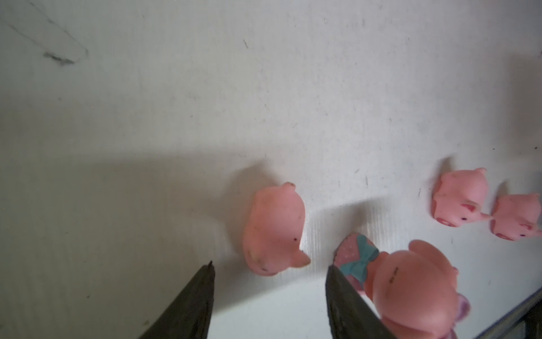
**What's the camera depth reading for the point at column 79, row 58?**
0.082 meters

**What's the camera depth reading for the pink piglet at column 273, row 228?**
0.091 meters

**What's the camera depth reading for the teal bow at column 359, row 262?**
0.122 meters

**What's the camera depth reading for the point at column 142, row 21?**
0.089 meters

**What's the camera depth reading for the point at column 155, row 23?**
0.090 meters

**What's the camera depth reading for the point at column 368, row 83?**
0.135 meters

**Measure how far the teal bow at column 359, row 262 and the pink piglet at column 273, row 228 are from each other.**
0.070 meters

